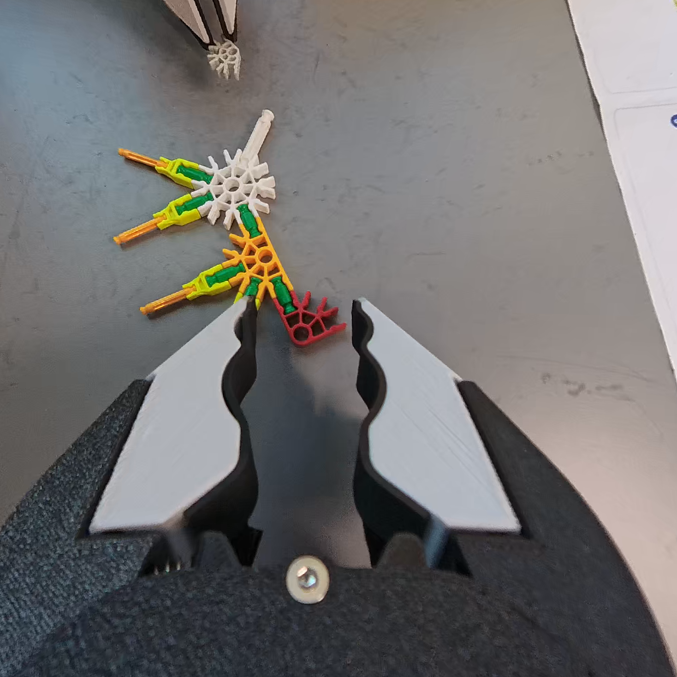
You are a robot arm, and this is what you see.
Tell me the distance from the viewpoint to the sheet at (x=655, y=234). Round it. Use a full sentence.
Looking through the camera, the sheet at (x=655, y=234) is about 18 centimetres away.

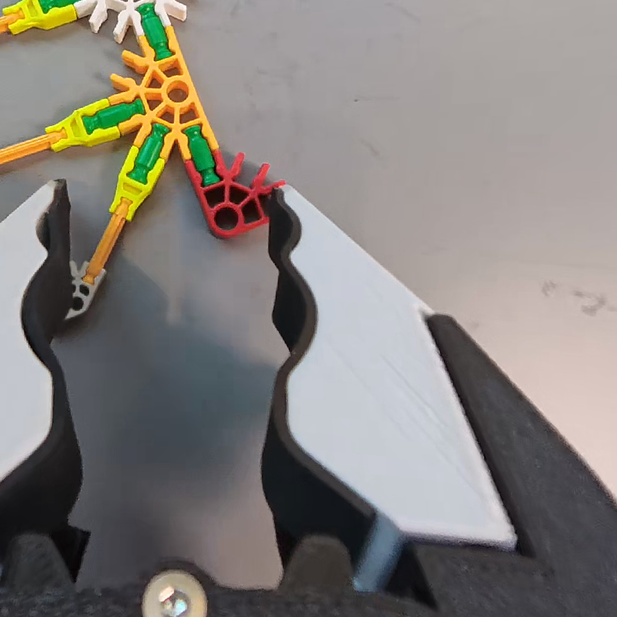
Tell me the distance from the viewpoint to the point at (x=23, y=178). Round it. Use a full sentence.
Looking through the camera, the point at (x=23, y=178) is about 14 centimetres away.

